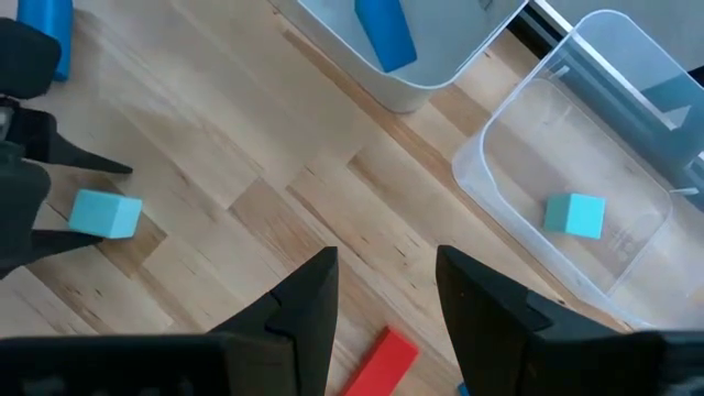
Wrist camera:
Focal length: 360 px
how far from the teal cube near 575,215 are the gripper tips right now
Measure in millimetres. No need to be exact. Digits only. 219
Fingertips: closer than 100 mm to the blue block near 386,32? Answer yes or no. no
